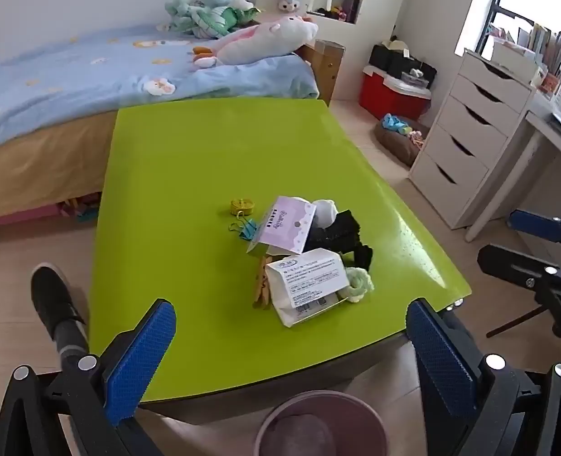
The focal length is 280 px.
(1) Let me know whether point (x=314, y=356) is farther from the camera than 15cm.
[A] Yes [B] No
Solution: [A]
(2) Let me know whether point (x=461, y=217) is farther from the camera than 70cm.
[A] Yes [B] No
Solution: [A]
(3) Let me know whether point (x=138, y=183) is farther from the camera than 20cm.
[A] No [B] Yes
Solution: [B]
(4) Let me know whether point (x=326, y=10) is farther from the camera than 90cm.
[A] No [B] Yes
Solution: [B]
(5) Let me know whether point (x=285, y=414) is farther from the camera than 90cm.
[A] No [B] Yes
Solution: [A]
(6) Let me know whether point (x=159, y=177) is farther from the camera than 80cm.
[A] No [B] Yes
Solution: [A]
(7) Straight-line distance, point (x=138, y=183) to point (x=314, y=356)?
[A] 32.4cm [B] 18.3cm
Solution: [A]
